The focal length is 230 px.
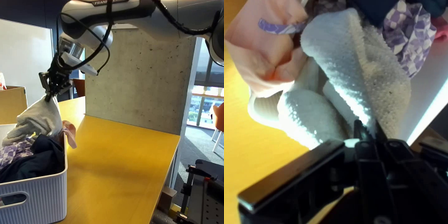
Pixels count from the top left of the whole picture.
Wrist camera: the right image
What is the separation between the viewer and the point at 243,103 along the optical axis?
42.0cm

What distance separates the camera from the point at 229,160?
47.7cm

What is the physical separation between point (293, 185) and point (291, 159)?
0.466 meters

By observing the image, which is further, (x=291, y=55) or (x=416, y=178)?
(x=291, y=55)

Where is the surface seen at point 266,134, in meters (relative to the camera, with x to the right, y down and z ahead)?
(-0.147, 0.048, 0.476)

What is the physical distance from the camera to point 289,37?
8.72 inches

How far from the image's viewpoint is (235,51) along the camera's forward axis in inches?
8.46

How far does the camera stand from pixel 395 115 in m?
0.162

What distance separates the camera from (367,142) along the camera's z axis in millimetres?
131

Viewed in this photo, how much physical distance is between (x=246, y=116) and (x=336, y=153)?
36.3 centimetres

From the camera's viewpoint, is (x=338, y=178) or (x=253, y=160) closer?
(x=338, y=178)

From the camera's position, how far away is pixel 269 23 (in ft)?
0.719

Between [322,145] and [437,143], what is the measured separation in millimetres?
63

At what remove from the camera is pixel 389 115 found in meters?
0.159

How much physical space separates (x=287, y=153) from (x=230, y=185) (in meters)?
0.149

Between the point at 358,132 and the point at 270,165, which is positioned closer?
the point at 358,132

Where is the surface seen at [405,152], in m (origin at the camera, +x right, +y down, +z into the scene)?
(0.037, 0.021, 0.122)
